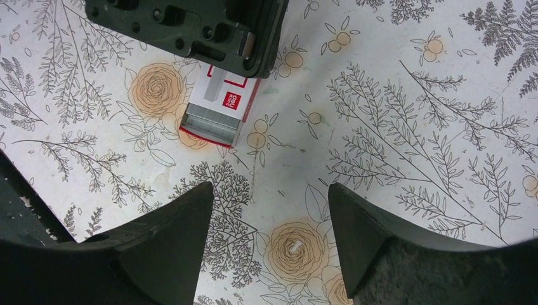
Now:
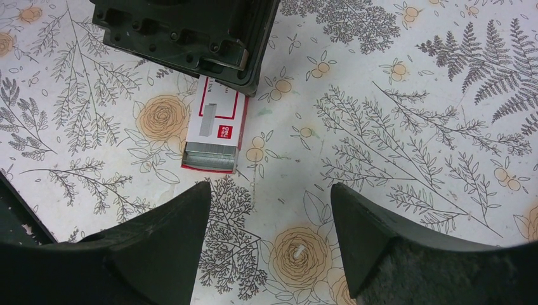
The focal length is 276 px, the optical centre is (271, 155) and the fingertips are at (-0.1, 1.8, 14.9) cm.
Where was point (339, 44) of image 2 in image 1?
[366, 9]
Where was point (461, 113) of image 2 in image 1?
[500, 107]
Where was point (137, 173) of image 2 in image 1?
[131, 152]
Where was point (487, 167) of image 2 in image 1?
[516, 174]
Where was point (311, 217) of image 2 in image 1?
[311, 213]
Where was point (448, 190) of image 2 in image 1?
[466, 196]
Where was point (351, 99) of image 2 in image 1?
[371, 81]
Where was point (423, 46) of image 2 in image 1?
[470, 16]
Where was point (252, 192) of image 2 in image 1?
[251, 181]
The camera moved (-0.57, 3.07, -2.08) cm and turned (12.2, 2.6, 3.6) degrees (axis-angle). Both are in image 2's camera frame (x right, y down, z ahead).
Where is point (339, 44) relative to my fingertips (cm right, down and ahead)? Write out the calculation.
Match in image 1: (366, 9)
Lens distortion: small
Corrected for the turn = (366, 9) rotated by (-12.2, -2.6, -3.6) degrees = (338, 74)
Parallax in y = 74 - 44 = 30 px
Pixels from centre = 74 - 155 = -81 px
Depth = (focal length * move down - pixels from centre * move ahead) / parallax = (276 * 3.07 - (-81) * (-2.08)) / 30 = (847.32 - 168.48) / 30 = 678.84 / 30 = 22.6 cm
Right of the camera = (x - centre x) * depth / focal length = (339 - 271) * 22.6 / 276 = 5.6 cm
Down from the camera = (y - centre y) * depth / focal length = (44 - 155) * 22.6 / 276 = -9.1 cm
From the fingertips = (right, down, depth) - fingertips = (5.6, -9.1, 22.6) - (-0.1, 1.8, 14.9) = (5.7, -10.9, 7.7) cm
Would the fingertips close on that exact spot? no
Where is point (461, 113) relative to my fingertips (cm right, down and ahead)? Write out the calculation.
Match in image 1: (500, 107)
Lens distortion: small
Corrected for the turn = (500, 107) rotated by (-12.2, -2.6, -3.6) degrees = (474, 154)
Parallax in y = 154 - 113 = 41 px
Pixels from centre = 154 - 155 = -1 px
Depth = (focal length * move down - pixels from centre * move ahead) / parallax = (276 * 3.07 - (-1) * (-2.08)) / 41 = (847.32 - 2.08) / 41 = 845.24 / 41 = 20.6 cm
Right of the camera ≈ 14.4 cm
Down from the camera ≈ -3.2 cm
From the fingertips = (right, down, depth) - fingertips = (14.4, -3.2, 20.6) - (-0.1, 1.8, 14.9) = (14.5, -5.0, 5.7) cm
Would the fingertips close on that exact spot? no
